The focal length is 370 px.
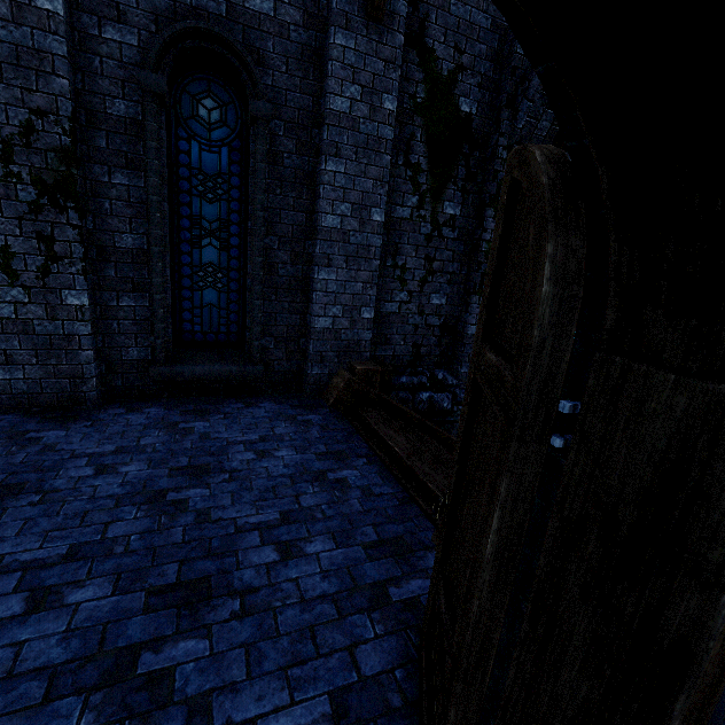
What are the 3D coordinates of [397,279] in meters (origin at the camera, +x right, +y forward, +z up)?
(0.60, 6.28, 1.43)

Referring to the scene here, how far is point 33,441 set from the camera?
12.9 ft

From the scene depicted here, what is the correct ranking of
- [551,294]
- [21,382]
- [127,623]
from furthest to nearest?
[21,382] → [127,623] → [551,294]

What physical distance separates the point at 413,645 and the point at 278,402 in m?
3.99

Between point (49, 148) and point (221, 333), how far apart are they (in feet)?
9.48

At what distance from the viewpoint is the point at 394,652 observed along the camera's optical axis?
216cm

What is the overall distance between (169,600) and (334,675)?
114 cm

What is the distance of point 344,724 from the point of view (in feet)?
5.89

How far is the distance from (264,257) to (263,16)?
115 inches

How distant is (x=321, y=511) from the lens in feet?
10.9

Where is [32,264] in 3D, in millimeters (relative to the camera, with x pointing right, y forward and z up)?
(-3785, 4215, 1131)

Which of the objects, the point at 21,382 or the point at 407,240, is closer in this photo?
the point at 21,382

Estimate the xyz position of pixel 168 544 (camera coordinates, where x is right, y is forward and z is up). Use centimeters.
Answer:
(-146, 276, -136)

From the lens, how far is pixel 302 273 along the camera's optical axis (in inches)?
223

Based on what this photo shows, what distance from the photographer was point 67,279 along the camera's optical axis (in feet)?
14.3

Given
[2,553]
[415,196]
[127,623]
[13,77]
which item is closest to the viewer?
[127,623]

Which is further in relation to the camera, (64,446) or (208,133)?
(208,133)

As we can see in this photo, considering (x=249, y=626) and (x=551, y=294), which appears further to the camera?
(x=249, y=626)

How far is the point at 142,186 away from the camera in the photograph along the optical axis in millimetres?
4627

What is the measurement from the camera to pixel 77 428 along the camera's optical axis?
4.29m

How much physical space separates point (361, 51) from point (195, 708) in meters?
6.64

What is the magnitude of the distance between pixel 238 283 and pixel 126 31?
308 cm

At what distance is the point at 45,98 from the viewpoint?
12.7 ft
